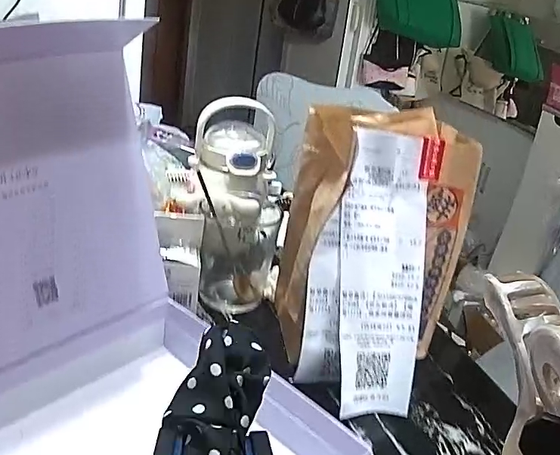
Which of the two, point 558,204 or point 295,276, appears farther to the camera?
point 558,204

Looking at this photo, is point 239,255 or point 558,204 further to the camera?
point 558,204

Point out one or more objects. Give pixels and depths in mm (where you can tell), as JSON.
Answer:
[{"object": "glass jug", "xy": [236, 213]}, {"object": "lilac gift box", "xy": [60, 418], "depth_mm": 316}]

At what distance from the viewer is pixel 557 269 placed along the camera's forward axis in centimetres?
86.6

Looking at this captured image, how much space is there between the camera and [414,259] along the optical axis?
398 millimetres

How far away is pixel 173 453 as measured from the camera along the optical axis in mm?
96

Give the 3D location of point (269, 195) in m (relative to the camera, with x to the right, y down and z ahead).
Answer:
(-0.012, -0.039, 0.569)

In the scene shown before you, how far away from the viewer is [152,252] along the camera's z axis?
0.386 metres

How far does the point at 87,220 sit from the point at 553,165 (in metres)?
1.720

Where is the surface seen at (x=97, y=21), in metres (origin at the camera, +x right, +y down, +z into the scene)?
(-0.120, -0.153, 0.290)

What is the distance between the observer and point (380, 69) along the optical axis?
1.919 metres

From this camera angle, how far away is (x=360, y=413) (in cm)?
39.0

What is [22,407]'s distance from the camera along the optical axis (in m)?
0.302

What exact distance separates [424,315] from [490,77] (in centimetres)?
232.3

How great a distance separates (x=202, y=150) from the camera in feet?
1.813

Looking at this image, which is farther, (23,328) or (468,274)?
(468,274)

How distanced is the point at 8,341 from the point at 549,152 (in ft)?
5.991

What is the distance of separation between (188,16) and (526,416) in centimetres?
401.6
